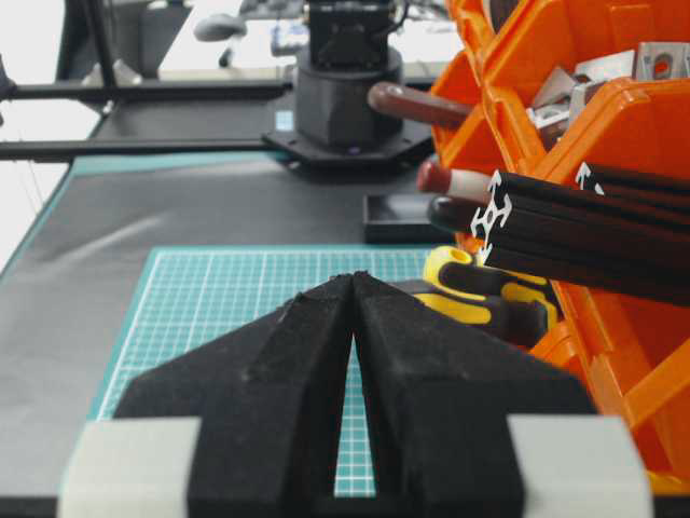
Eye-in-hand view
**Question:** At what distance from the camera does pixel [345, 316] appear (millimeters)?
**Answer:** 134 millimeters

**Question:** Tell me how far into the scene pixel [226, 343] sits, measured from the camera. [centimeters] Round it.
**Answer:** 10 centimeters

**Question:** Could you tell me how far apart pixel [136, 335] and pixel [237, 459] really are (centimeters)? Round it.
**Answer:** 50 centimeters

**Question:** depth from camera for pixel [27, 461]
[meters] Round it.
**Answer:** 0.46 meters

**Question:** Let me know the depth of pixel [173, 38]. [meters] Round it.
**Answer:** 1.05 meters

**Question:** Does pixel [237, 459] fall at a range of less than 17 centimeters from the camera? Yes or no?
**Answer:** yes

